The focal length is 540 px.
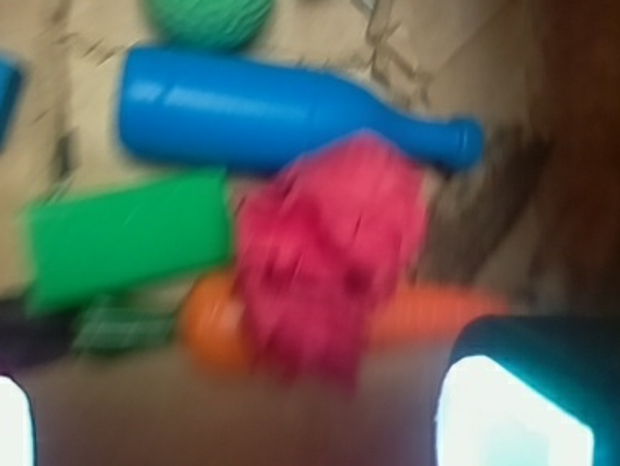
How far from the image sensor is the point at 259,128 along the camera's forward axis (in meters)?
0.147

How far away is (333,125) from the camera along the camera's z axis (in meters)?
0.152

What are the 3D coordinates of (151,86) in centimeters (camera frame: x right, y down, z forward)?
(-4.1, -3.8, 13.6)

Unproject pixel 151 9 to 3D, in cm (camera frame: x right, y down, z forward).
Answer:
(-4.3, -6.2, 14.2)

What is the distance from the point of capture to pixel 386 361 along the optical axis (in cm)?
17.7

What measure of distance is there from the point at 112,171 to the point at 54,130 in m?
0.022

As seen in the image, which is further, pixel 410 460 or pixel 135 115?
pixel 410 460

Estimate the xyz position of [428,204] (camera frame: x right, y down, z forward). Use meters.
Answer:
(0.037, -0.009, 0.176)

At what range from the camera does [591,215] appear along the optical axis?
0.185 m

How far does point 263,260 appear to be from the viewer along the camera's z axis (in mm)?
127

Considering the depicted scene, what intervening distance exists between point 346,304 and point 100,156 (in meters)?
0.087

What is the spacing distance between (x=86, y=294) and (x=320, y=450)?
8.7 centimetres

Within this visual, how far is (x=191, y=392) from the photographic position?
167 millimetres

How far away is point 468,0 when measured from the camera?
180mm

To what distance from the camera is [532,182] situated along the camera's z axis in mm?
173

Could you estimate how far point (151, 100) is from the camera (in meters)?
0.136

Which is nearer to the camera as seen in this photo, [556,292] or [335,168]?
[335,168]

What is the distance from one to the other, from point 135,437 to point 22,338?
0.046 m

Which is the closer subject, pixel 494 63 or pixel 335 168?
pixel 335 168

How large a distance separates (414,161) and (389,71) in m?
0.032

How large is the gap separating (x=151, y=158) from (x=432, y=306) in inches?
3.45
